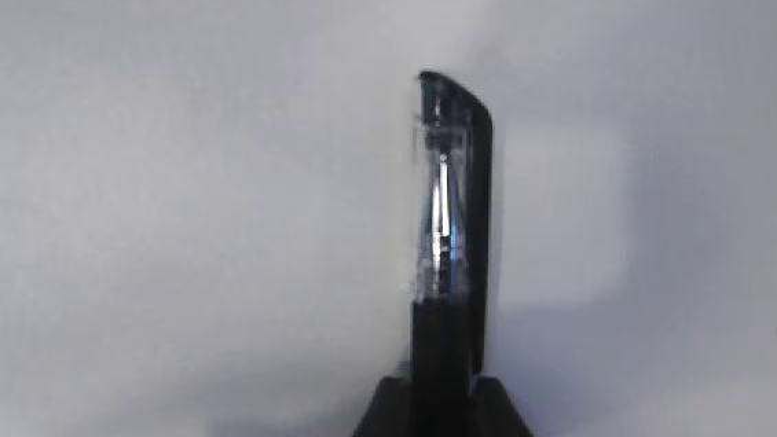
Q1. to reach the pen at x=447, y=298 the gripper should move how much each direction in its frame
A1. Right by 2 millimetres, then up by 21 millimetres, then back by 1 millimetre

